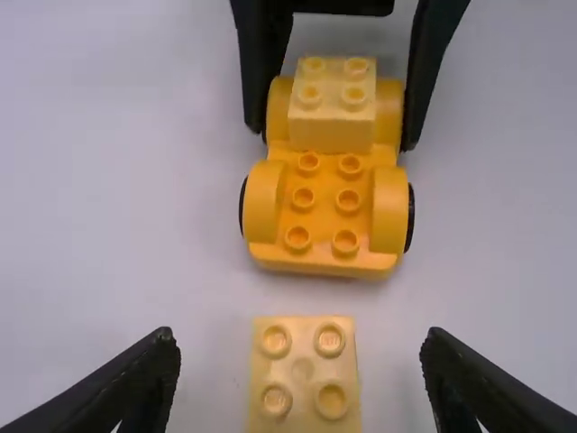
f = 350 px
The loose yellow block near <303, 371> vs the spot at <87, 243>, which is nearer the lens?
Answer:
loose yellow block near <303, 371>
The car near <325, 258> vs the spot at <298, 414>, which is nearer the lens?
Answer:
spot at <298, 414>
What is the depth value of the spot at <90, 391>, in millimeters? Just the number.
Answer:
60
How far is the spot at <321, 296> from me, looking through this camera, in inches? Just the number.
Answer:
5.3
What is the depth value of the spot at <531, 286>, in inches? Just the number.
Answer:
5.1
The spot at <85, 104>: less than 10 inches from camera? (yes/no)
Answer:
yes
